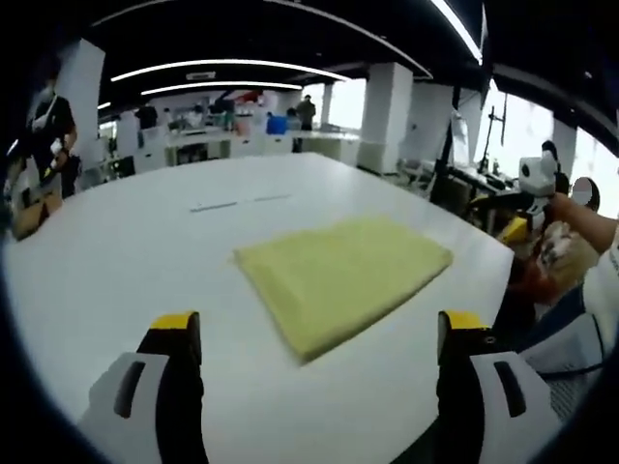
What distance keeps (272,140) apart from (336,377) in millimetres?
2488

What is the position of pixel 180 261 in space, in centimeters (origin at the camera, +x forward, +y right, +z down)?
(28.5, -23.1, 5.5)

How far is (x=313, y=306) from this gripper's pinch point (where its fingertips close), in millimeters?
143

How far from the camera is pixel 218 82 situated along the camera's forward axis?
13.471 feet

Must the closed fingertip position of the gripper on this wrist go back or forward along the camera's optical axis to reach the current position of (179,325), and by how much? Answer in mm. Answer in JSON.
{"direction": "back", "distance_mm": 48}

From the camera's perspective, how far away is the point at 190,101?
410.2 cm

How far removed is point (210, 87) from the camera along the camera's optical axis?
423.3 cm

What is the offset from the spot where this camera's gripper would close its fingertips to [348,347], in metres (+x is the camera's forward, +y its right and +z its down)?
(0.081, 0.037, 0.086)

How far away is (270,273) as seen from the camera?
0.982 feet

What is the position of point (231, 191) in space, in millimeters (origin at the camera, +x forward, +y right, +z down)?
(558, -254, -108)

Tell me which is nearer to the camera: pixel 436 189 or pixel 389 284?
pixel 389 284

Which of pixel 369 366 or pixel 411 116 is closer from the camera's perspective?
pixel 369 366

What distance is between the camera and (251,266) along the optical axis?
305 millimetres

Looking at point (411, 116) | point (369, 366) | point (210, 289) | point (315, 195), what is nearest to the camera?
point (369, 366)

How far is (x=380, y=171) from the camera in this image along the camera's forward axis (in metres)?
3.84

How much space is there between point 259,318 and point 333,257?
0.17 m

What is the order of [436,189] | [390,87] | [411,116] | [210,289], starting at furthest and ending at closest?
[411,116], [390,87], [436,189], [210,289]

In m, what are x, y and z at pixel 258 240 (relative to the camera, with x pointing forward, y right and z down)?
(0.369, -0.110, 0.022)

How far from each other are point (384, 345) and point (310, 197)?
0.44m

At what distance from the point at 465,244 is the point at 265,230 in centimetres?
49.3

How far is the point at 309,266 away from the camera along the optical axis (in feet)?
1.06

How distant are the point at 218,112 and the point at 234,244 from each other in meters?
5.95

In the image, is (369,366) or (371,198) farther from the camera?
(371,198)

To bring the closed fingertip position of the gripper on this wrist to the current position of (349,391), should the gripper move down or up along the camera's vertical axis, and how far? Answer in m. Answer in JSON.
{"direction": "down", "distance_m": 0.113}

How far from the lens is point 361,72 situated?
3915 mm

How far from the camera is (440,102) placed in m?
3.22

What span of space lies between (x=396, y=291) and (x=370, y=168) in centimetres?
404.4
